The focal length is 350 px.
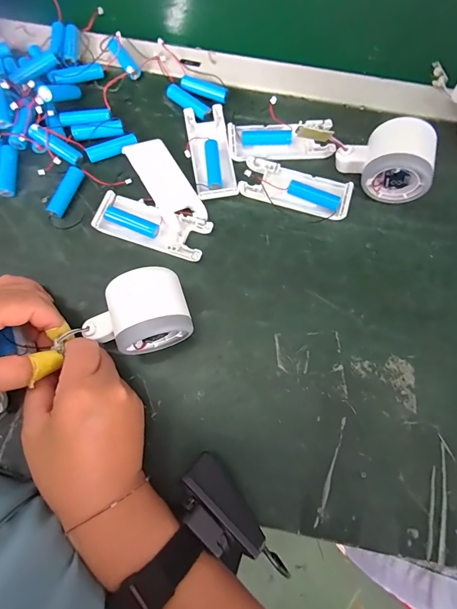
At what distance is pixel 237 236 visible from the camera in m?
0.33

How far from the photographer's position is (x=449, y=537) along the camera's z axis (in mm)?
261

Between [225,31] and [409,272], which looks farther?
[225,31]

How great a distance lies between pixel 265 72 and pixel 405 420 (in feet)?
1.23

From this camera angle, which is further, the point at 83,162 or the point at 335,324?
the point at 83,162

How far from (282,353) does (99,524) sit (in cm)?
17.7

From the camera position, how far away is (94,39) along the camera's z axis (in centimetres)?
38.3

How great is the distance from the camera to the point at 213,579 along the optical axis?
0.23m

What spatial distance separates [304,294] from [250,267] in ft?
0.18

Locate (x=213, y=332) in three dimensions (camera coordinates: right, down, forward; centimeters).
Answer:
(-1.3, 2.4, 31.2)

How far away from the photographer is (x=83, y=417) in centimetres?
23.0

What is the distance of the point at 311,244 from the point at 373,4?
549mm

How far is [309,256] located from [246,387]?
13.4 cm

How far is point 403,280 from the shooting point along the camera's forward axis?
319 millimetres

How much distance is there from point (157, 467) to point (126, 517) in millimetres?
49

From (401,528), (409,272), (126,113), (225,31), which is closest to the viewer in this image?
(401,528)

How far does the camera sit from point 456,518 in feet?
0.87

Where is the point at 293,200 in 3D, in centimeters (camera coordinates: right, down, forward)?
(6.4, -10.1, 33.6)

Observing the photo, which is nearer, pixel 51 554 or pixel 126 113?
pixel 51 554

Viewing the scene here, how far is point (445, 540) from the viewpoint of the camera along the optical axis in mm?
261

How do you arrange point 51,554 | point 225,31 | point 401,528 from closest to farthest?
point 51,554 → point 401,528 → point 225,31

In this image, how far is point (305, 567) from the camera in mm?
869

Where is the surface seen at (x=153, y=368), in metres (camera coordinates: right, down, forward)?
(-0.063, 0.054, 0.304)
